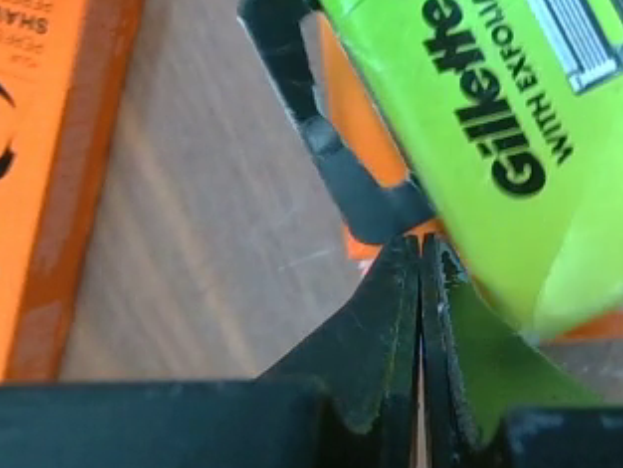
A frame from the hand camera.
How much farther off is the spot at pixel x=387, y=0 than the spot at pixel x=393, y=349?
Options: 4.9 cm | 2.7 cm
2.7 cm
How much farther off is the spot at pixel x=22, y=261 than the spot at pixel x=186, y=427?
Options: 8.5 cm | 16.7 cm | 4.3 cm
16.7 cm
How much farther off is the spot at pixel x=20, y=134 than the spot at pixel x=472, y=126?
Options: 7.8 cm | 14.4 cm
7.8 cm
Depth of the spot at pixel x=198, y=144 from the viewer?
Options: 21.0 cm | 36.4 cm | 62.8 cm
21.0 cm
